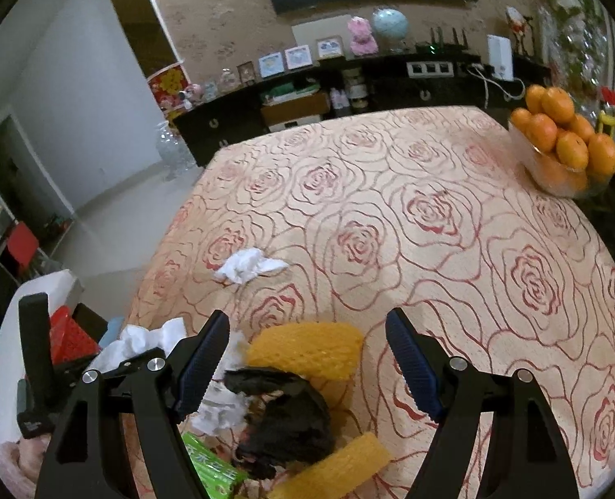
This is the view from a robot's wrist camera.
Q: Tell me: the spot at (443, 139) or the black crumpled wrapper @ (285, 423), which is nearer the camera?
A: the black crumpled wrapper @ (285, 423)
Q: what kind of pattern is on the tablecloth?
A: it has reddish rose outlines with swirling, curly lines on a pale background.
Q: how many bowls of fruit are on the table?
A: there's just one.
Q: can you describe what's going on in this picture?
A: a black gripper is reaching over a covered table with crumpled wrappers and white tissue-like scraps on it. a clear bowl piled with orange fruit sits at the far right of the table. behind it there's a dark shelf holding small frames, a globe and other odds and ends.
